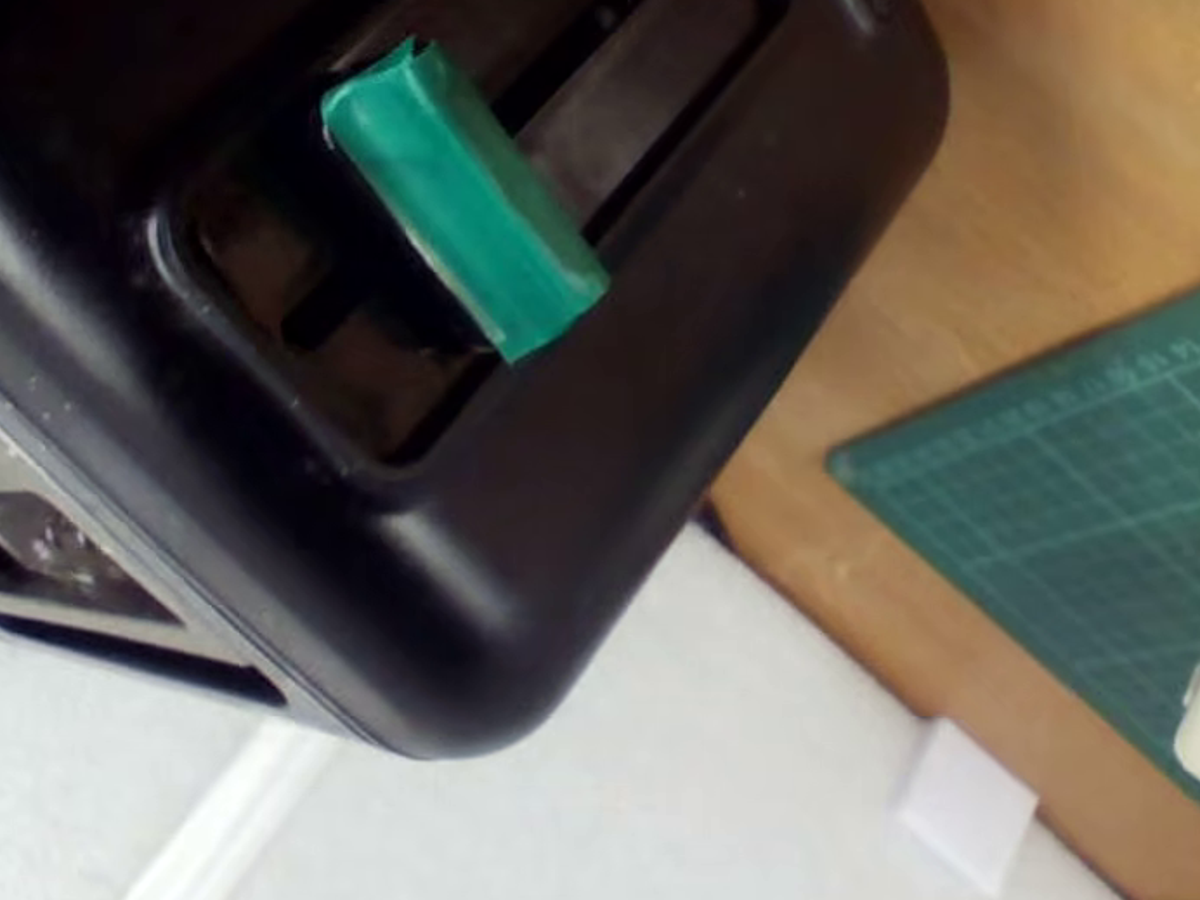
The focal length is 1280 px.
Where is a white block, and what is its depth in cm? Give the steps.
Location: (963, 798)
Endpoints: (914, 763), (1017, 851)
Apparent size = √((1017 − 914)² + (851 − 763)²) = 135 px
Physical size ≈ 7.8 cm
Distance from the camera = focal length × physical size ÷ apparent size = 1280 × 7.8 ÷ 135 = 74.0 cm
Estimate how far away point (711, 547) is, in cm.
74.2
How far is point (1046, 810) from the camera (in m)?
0.757
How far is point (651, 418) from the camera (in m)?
0.302
